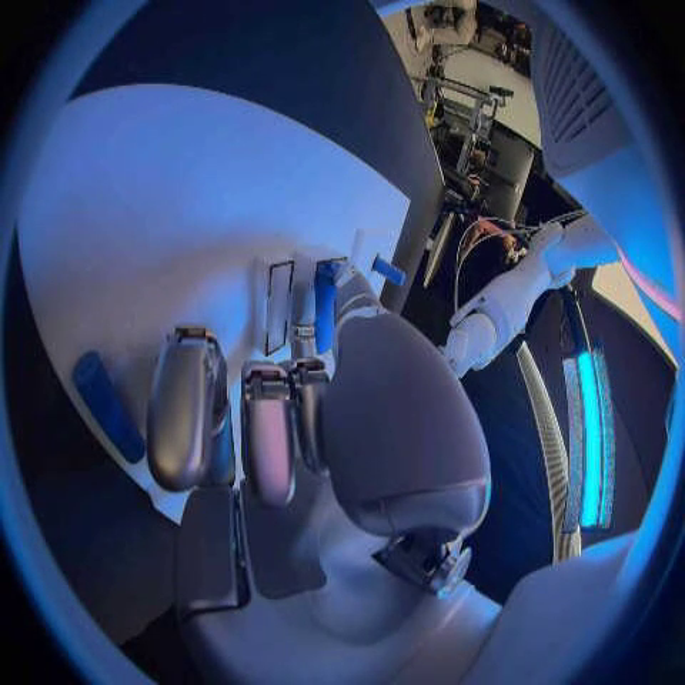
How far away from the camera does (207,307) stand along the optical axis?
0.088 meters

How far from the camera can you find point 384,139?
0.485ft

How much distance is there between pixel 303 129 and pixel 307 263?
0.225 ft

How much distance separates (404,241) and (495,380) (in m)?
2.110

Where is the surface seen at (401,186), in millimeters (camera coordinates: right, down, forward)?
(90, -174, 226)

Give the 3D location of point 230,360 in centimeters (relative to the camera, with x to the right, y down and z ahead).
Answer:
(-7.1, 1.0, 11.6)

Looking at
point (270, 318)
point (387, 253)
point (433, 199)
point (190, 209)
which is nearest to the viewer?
point (190, 209)

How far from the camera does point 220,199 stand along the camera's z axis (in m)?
0.069

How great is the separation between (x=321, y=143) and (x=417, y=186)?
262 millimetres

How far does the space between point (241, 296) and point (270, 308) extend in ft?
0.063

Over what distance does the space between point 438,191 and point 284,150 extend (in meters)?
0.552

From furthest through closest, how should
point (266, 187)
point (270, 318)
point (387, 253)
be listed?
point (387, 253), point (270, 318), point (266, 187)

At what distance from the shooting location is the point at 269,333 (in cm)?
12.5

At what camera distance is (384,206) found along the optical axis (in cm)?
20.8

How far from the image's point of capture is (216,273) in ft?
0.277

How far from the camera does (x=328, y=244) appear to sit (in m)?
0.154

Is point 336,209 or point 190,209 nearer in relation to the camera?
point 190,209

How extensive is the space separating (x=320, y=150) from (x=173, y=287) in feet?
0.353

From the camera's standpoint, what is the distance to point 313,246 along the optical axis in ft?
0.455

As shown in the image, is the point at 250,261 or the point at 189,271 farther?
the point at 250,261

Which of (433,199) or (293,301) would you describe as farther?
(433,199)

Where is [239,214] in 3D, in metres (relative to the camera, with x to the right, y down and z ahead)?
(-0.049, -0.051, 0.081)

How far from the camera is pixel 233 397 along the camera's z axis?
0.430 feet
